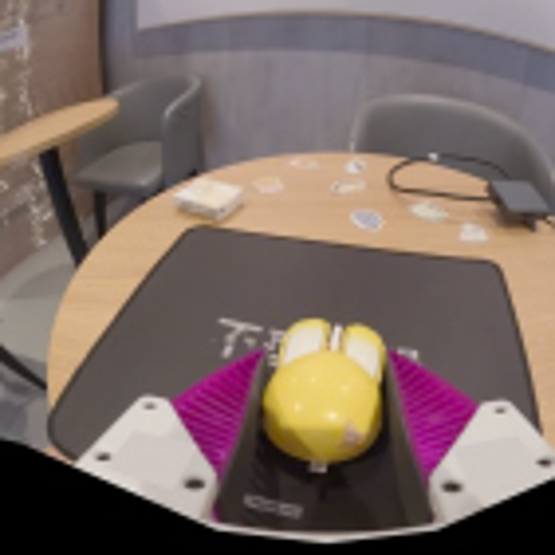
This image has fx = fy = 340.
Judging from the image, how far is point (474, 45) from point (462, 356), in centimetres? 126.2 centimetres
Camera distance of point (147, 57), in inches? 57.5 inches, roughly.
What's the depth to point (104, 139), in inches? I'd say 59.2 inches.
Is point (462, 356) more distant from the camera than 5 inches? Yep.
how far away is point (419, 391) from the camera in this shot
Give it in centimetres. Approximately 12.4 centimetres.
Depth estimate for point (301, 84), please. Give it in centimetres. About 128.2 centimetres from the camera.
